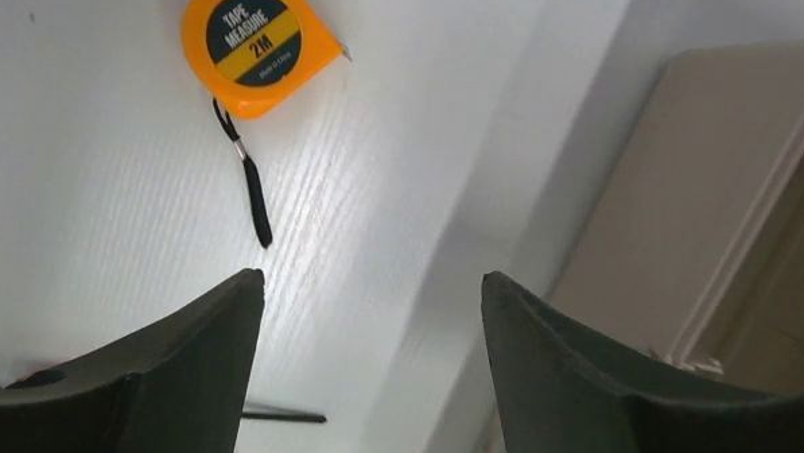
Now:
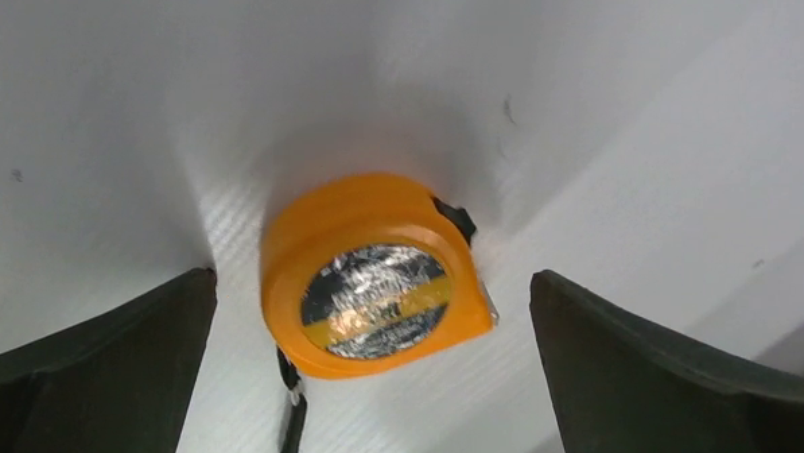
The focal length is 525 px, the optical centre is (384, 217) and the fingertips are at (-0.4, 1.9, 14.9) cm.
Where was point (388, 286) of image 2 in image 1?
[256, 24]
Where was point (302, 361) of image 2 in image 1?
[227, 102]
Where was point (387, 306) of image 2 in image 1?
[261, 39]
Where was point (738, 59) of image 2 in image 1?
out of view
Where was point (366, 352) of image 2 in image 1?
[263, 80]
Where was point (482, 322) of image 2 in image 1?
[335, 49]
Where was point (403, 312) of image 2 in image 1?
[273, 42]
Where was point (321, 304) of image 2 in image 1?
[219, 44]
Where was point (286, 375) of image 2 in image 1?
[227, 129]
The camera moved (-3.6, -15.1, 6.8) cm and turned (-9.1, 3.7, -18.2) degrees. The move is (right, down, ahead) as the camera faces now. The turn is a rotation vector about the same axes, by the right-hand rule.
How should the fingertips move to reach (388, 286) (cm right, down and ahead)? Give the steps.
Same point in image 1: (256, 24)
Lens distortion: small
With the camera's turn undone = (256, 24) rotated by (9.1, -3.7, 18.2) degrees = (296, -120)
Shift in y = -120 − 286 = -406 px
Pixels from centre = -120 − 217 = -337 px
Depth = (focal length × move down − pixels from centre × move ahead) ÷ shift = (525 × (-15.1) − (-337) × 6.8) ÷ (-406) = (-7927.5 − (-2291.6)) ÷ (-406) = -5635.9 ÷ (-406) = 13.9 cm
Right of the camera = (x − centre x) × depth ÷ focal length = (388 − 384) × 13.9 ÷ 525 = 0.1 cm
Down from the camera = (y − centre y) × depth ÷ focal length = (286 − 217) × 13.9 ÷ 525 = 1.8 cm
Offset = (right, down, depth) − fingertips = (0.1, 1.8, 13.9) − (-0.4, 1.9, 14.9) = (0.5, -0.1, -1.0) cm
Would closing now pinch that exact spot? yes
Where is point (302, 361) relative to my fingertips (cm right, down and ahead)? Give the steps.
Same point in image 1: (227, 102)
Lens distortion: small
With the camera's turn undone = (227, 102) rotated by (9.1, -3.7, 18.2) degrees = (241, -45)
Shift in y = -45 − 361 = -406 px
Pixels from centre = -45 − 217 = -262 px
Depth = (focal length × move down − pixels from centre × move ahead) ÷ shift = (525 × (-15.1) − (-262) × 6.8) ÷ (-406) = (-7927.5 − (-1781.6)) ÷ (-406) = -6145.9 ÷ (-406) = 15.1 cm
Right of the camera = (x − centre x) × depth ÷ focal length = (302 − 384) × 15.1 ÷ 525 = -2.4 cm
Down from the camera = (y − centre y) × depth ÷ focal length = (361 − 217) × 15.1 ÷ 525 = 4.1 cm
Offset = (right, down, depth) − fingertips = (-2.4, 4.1, 15.1) − (-0.4, 1.9, 14.9) = (-2.0, 2.2, 0.2) cm
Would closing now pinch that exact spot? maybe
